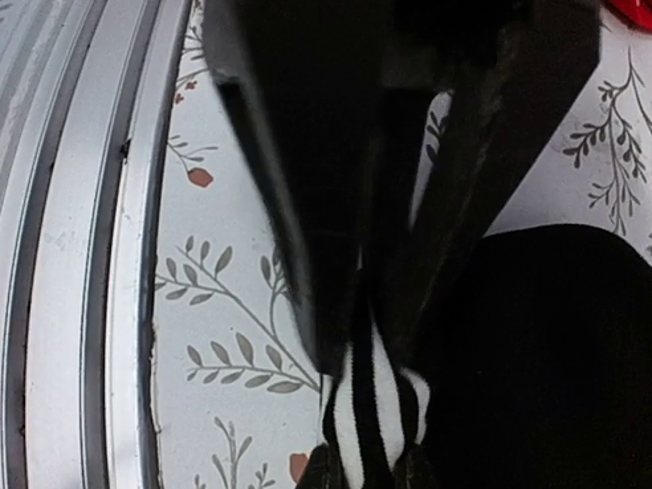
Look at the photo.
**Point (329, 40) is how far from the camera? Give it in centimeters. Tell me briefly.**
Estimated at 4.9 cm.

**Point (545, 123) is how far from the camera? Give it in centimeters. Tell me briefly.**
Estimated at 6.7 cm.

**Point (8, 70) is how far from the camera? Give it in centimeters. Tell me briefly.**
Estimated at 15.3 cm.

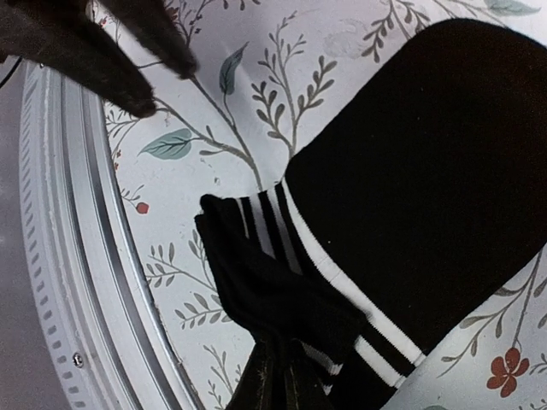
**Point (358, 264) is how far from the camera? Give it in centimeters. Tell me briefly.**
Estimated at 8.7 cm.

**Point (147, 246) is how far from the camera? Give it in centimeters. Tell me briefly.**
Estimated at 12.6 cm.

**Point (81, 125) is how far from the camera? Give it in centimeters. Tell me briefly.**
Estimated at 16.3 cm.

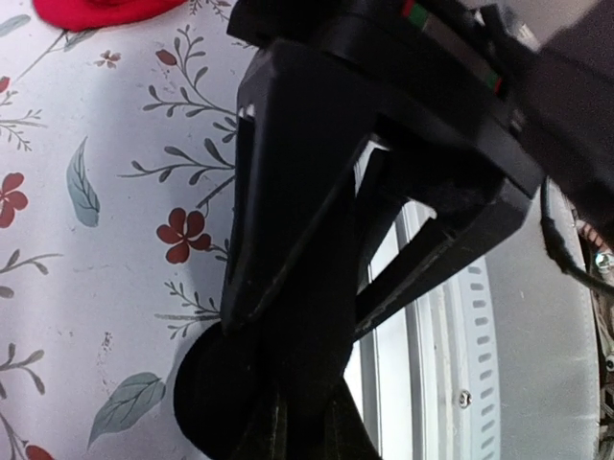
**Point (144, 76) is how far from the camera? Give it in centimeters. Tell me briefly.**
Estimated at 11.1 cm.

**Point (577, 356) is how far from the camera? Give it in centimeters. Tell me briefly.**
Estimated at 28.4 cm.

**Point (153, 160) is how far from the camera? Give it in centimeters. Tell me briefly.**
Estimated at 10.4 cm.

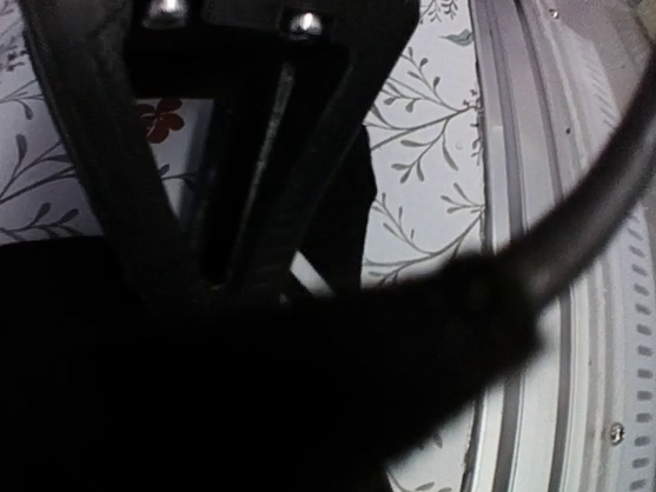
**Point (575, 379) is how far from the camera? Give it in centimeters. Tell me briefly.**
Estimated at 13.5 cm.

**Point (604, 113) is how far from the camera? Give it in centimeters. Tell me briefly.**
Estimated at 21.1 cm.

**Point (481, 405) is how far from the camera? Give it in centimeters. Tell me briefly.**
Estimated at 11.9 cm.

